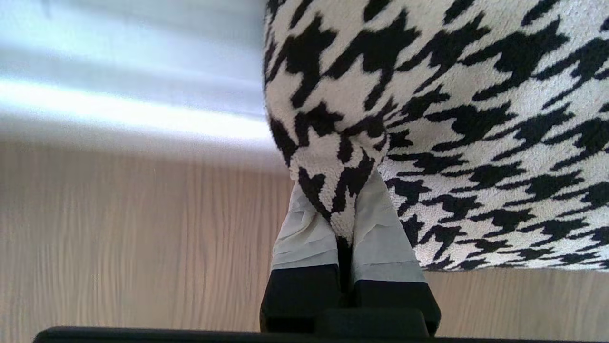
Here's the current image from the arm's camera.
From the viewpoint of this photo, pixel column 142, row 51 is 7.4 in away.
A straight line from pixel column 86, row 297 to pixel column 116, row 32 would be 8.1 in long.
The segment joining pixel column 116, row 108 and pixel column 142, row 51 has a length of 1.8 in.
The range from the camera to pixel column 116, row 108 is 8.2 in.
Pixel column 28, row 154 and pixel column 106, row 215 are 2.7 in apart.
